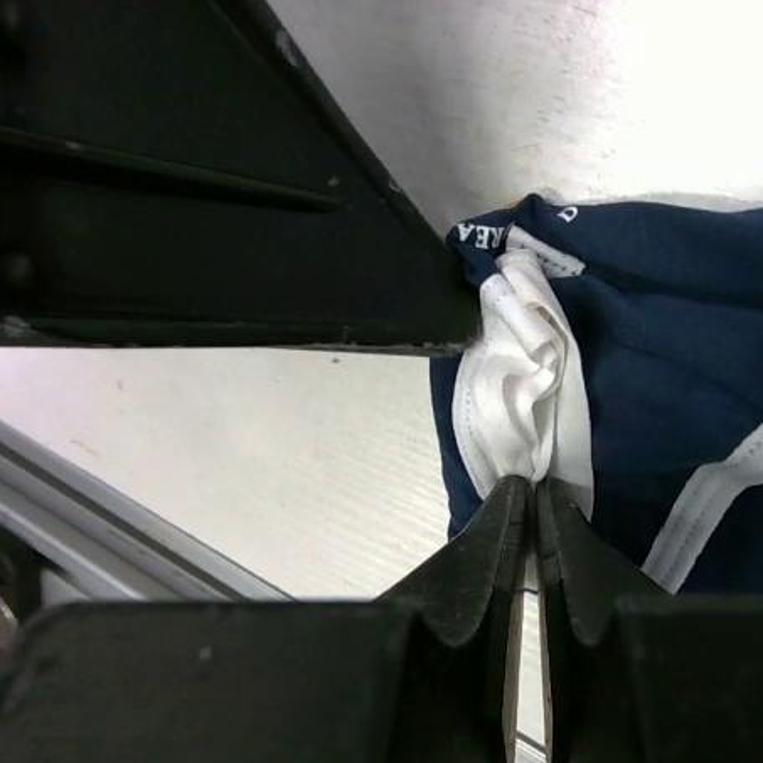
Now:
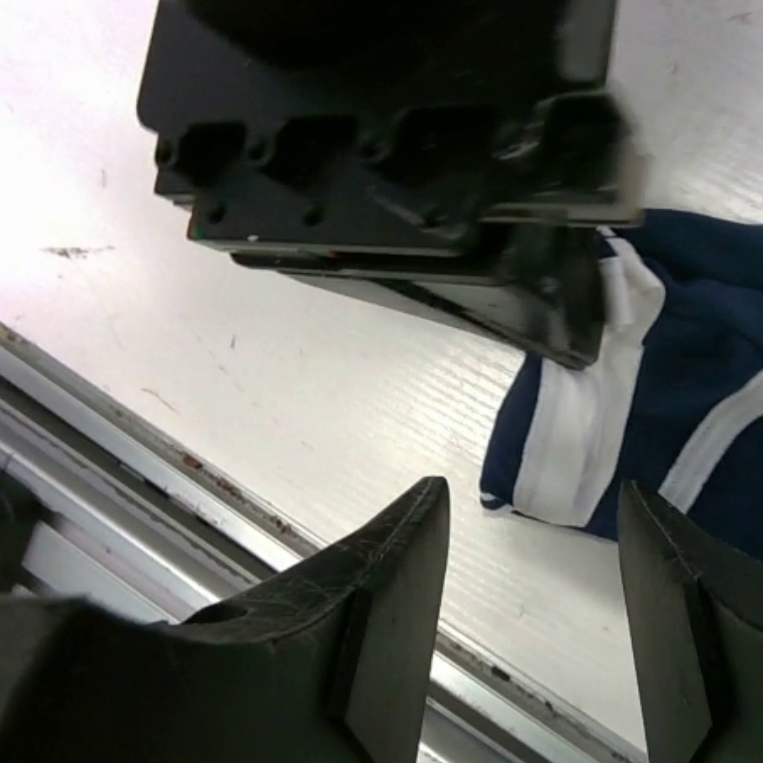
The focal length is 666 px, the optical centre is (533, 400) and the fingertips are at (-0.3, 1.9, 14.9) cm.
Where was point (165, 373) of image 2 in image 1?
[83, 423]
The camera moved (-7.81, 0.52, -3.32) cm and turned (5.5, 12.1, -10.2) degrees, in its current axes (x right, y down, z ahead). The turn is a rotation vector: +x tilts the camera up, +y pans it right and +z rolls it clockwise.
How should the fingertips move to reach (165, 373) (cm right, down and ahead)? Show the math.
In image 1: (83, 423)
Lens distortion: small
Corrected for the turn = (83, 423) rotated by (-5.5, -12.1, 10.2) degrees = (-163, 388)
Disparity in x = -163 − 165 = -328 px
Pixels from centre = -163 − 533 = -696 px
Depth = (focal length × move right − pixels from centre × move ahead) / disparity = (666 × (-7.81) − (-696) × (-3.32)) / (-328) = (-5201.46 − 2310.72) / (-328) = -7512.18 / (-328) = 22.9 cm
Right of the camera = (x − centre x) × depth / focal length = (165 − 533) × 22.9 / 666 = -12.7 cm
Down from the camera = (y − centre y) × depth / focal length = (373 − 400) × 22.9 / 666 = -0.9 cm
From the fingertips = (right, down, depth) − fingertips = (-12.7, -0.9, 22.9) − (-0.3, 1.9, 14.9) = (-12.4, -2.8, 8.0) cm
Between the fingers? no
